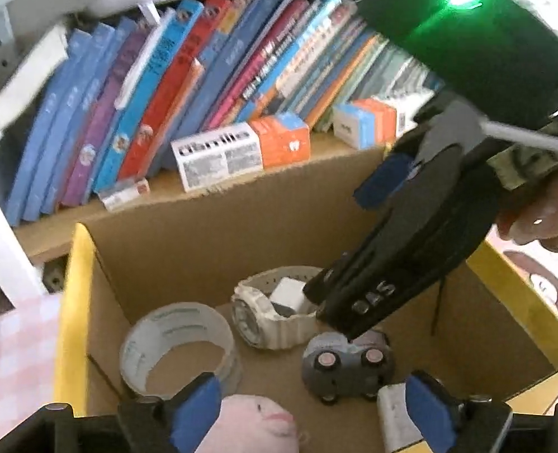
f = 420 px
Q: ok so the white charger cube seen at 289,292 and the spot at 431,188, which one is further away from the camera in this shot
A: white charger cube seen at 289,292
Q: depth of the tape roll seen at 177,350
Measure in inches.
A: 12.3
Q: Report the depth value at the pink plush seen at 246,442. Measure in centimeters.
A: 19.8
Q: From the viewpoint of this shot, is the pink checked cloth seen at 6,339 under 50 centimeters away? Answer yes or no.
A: Yes.
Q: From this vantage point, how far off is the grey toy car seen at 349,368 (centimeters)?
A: 24.4
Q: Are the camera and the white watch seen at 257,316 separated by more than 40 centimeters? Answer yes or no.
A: No.
